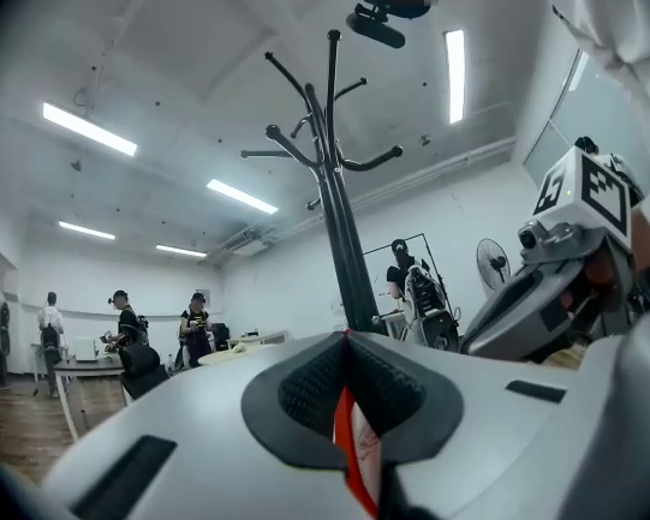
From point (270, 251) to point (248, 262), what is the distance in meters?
0.96

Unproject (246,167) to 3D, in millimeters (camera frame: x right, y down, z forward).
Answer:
(-1428, -1623, 2912)

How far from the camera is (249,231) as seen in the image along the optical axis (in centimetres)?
412.5

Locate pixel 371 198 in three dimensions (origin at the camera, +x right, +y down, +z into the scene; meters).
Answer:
(0.826, -1.093, 3.038)

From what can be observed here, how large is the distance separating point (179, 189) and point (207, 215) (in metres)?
0.96

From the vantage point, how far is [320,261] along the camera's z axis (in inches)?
153.58

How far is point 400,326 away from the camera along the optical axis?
282.7 cm

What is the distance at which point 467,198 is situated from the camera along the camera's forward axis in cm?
255.8

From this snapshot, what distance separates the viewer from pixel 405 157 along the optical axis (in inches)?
115.71

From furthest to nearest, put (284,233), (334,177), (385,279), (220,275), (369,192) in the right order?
(220,275) → (284,233) → (369,192) → (385,279) → (334,177)

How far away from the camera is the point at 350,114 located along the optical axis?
2.35 m

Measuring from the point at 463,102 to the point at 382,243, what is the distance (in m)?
2.55

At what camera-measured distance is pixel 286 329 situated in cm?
408.7

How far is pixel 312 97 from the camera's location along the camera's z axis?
0.37 meters

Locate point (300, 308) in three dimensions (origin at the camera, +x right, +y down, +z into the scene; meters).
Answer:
(-0.533, 1.057, 3.958)

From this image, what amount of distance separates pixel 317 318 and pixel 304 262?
4.157 ft

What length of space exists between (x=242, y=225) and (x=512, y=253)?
5707 mm

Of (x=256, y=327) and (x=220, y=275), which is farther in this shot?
(x=220, y=275)

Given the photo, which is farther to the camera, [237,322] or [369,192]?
[237,322]

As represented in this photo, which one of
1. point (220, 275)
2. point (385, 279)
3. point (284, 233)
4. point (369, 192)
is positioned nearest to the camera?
point (385, 279)

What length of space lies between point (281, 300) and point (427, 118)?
4884 mm

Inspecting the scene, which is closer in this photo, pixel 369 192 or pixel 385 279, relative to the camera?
pixel 385 279

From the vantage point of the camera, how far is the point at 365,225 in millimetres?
3527
